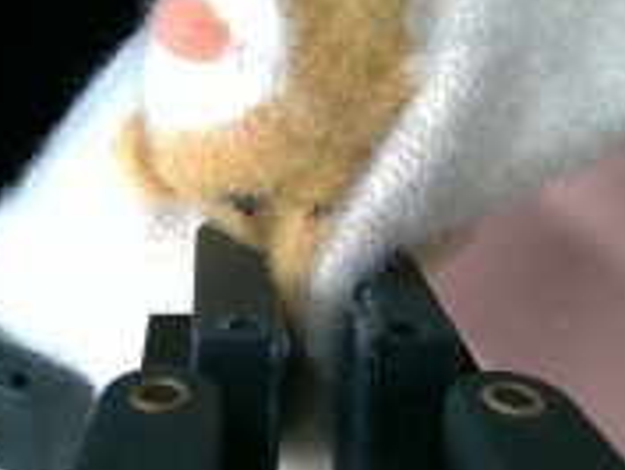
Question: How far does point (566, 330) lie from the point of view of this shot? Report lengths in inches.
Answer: 9.3

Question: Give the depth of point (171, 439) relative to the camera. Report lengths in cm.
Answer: 6.1

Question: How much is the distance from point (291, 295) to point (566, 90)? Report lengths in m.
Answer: 0.040

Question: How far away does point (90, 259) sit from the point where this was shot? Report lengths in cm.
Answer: 12.0

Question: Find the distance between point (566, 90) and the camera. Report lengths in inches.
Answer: 3.6

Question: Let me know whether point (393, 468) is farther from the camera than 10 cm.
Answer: nope

